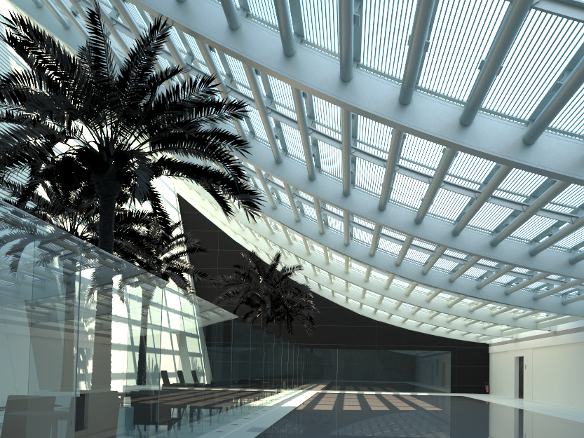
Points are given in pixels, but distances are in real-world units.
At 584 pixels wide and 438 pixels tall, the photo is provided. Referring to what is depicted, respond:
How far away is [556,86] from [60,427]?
699cm

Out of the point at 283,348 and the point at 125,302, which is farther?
the point at 283,348

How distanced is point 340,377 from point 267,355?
57.3 ft

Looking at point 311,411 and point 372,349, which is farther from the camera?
point 372,349

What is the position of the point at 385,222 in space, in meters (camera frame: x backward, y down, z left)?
(-15.38, 0.10, -2.31)

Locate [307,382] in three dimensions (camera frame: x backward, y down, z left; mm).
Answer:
(-37349, 10163, -959)

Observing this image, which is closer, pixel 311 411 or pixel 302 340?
pixel 311 411

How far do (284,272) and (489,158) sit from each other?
19693mm

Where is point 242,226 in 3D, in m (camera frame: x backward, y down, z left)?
(-34.08, 0.45, 2.69)

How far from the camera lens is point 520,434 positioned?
43.3 feet

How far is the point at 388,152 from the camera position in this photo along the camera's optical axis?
11779 millimetres

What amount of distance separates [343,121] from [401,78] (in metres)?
1.72

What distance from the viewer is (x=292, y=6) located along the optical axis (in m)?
9.39

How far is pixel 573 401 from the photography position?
23462 mm

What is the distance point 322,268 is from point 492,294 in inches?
346

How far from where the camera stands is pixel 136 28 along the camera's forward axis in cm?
1302

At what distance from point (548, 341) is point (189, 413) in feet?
69.4

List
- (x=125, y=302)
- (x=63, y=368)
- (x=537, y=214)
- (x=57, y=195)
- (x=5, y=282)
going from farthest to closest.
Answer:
(x=57, y=195) > (x=537, y=214) > (x=125, y=302) > (x=63, y=368) > (x=5, y=282)

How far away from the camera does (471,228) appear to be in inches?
600

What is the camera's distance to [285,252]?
34.2 m

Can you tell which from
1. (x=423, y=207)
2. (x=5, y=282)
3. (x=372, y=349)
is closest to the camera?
(x=5, y=282)

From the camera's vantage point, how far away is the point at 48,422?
5.55m

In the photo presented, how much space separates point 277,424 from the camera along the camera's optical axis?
14464mm
